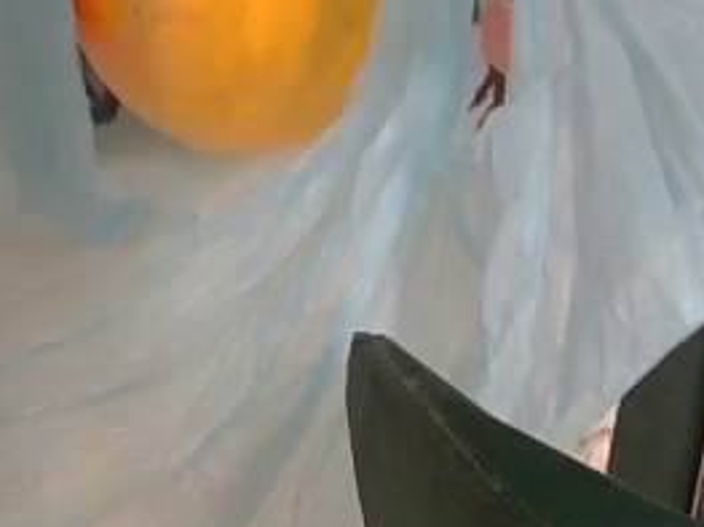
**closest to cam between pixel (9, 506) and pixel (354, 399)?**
pixel (354, 399)

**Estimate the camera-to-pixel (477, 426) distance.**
11.0 centimeters

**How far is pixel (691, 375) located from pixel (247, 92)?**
17.9 centimeters

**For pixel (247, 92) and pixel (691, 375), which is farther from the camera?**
pixel (691, 375)

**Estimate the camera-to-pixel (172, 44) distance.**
20.8 centimeters

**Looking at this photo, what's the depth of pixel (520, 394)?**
15.2 centimeters

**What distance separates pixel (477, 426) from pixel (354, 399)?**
4.0 centimeters

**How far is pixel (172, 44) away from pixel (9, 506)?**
9.5 centimeters

